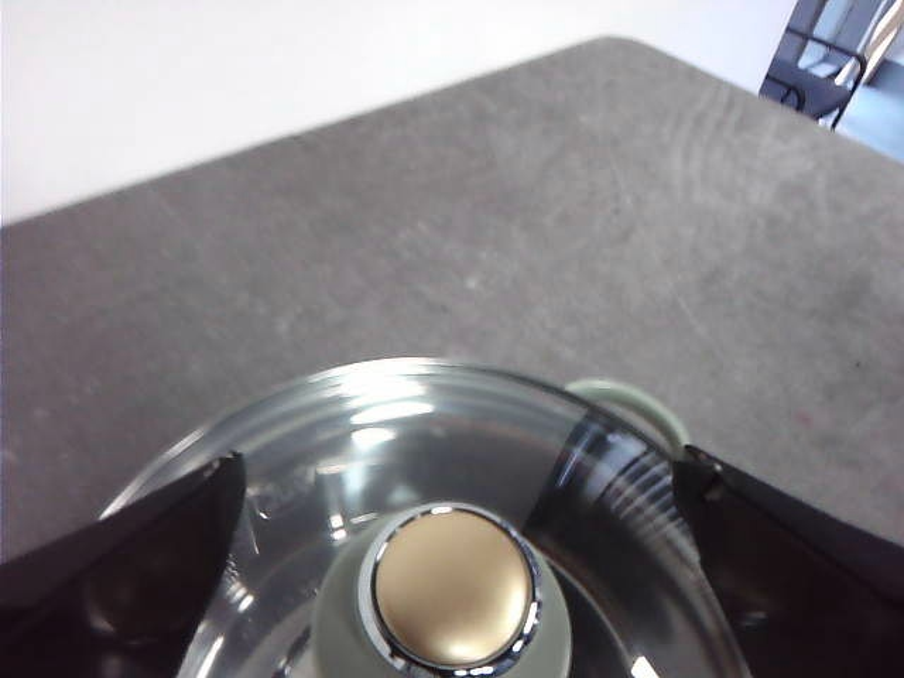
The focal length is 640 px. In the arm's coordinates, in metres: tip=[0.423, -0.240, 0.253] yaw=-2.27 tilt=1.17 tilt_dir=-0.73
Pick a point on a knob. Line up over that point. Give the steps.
Knob: at (455, 591)
Where the gripper would land: (450, 574)
Offset right in the picture ≈ 0.001 m
Offset up in the picture ≈ -0.004 m
Picture right, in the arm's axes = (cos(yaw), sin(yaw)) = (cos(-2.27), sin(-2.27)) = (-0.644, -0.765)
Picture up, in the arm's axes = (-sin(yaw), cos(yaw)) = (0.765, -0.644)
Move = offset right × picture right + offset up × picture up = 0.001 × (-0.644, -0.765) + (-0.004) × (0.765, -0.644) = (-0.004, 0.002) m
New position = tip + move = (0.423, -0.240) + (-0.004, 0.002) = (0.419, -0.238) m
Length of the move = √((-0.004)² + 0.002²) = 0.004 m
Already lined up (within 0.02 m)? 0.004 < 0.02, so yes
